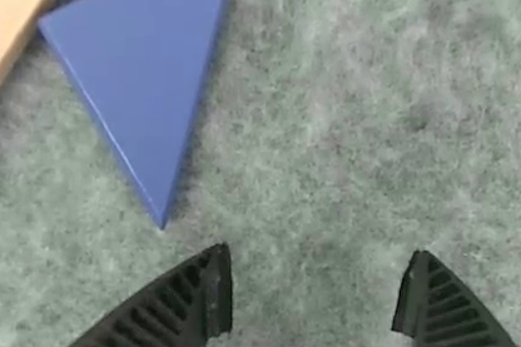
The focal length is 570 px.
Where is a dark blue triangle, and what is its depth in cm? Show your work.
Location: (134, 43)
Edge pixels: (43, 34), (205, 77)
Apparent size = √((205 - 43)² + (77 - 34)²) = 168 px
Actual size ≈ 3.2 cm
Distance from the camera = focal length · actual size / apparent size = 570 · 3.2 / 168 = 10.9 cm
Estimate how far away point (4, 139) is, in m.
0.119
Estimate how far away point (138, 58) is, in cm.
11.4
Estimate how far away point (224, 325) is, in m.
0.117
